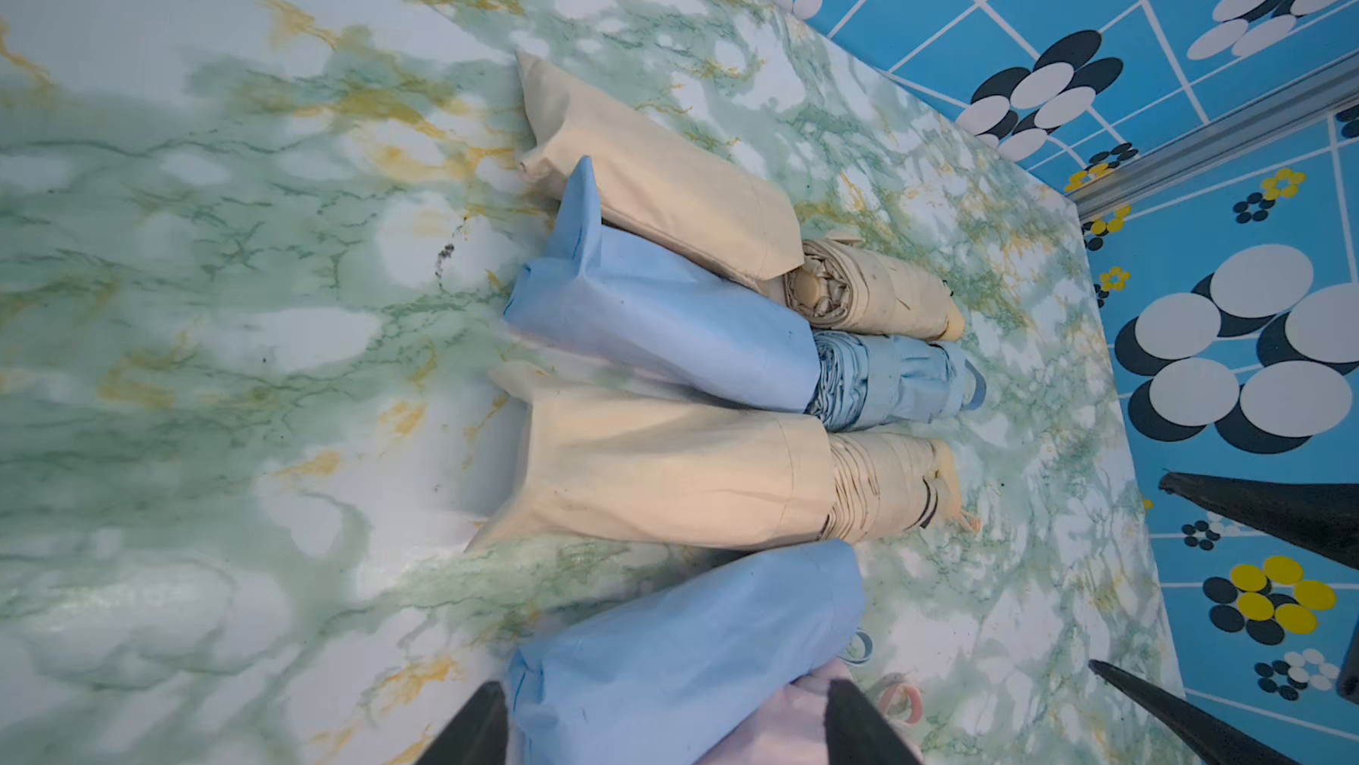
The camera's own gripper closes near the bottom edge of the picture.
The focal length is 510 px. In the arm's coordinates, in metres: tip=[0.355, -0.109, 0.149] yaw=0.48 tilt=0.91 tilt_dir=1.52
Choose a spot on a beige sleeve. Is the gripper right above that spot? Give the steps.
Beige sleeve: pixel (652, 472)
Going straight down, the gripper lands at: (472, 639)
Gap right in the image ≈ 0.054 m
Gap up in the image ≈ 0.061 m
Image right, in the arm's axes = (cos(yaw), sin(yaw)) = (cos(0.48), sin(0.48)) = (0.887, 0.462)
Image up, in the arm's axes = (-sin(yaw), cos(yaw)) = (-0.462, 0.887)
Move = gap right × image right + gap up × image up = 0.054 × (0.887, 0.462) + 0.061 × (-0.462, 0.887) = (0.020, 0.079) m
Target = tip + move = (0.355, -0.109) + (0.020, 0.079) = (0.375, -0.030) m
Distance to move = √(0.020² + 0.079²) = 0.081 m
Lined up (within 0.02 m)? 0.081 ≥ 0.02, so no
